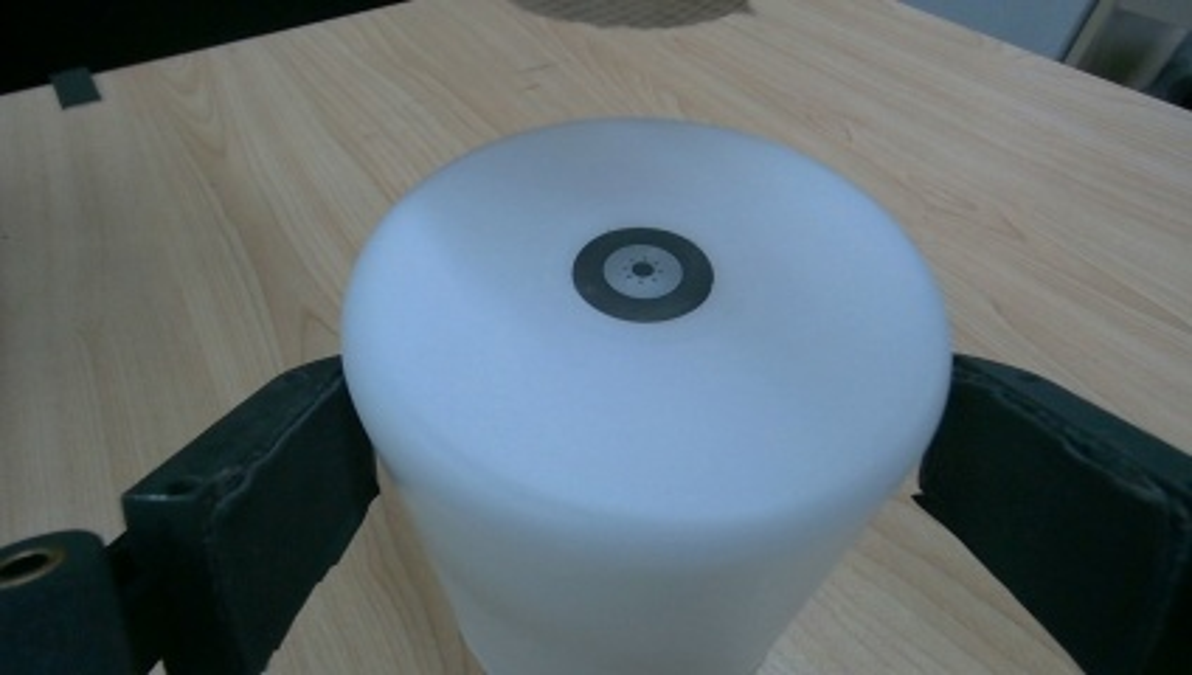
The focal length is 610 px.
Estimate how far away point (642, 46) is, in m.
0.407
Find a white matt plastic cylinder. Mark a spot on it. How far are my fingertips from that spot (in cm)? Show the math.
Where the fingertips would meet: at (643, 372), depth ≈ 11.2 cm
White matt plastic cylinder: at (648, 468), depth ≈ 5.6 cm
Ahead = object depth − fingertip depth = 5.6 − 11.2 = -5.6 cm
Right of the fingertips ≈ -0.4 cm
Down from the fingertips ≈ 0.5 cm
Straight-line distance = √(ahead² + right² + down²) = √((-5.6)² + (-0.4)² + 0.5²) = 5.6 cm
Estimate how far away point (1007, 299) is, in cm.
25.0
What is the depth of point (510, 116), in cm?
34.7
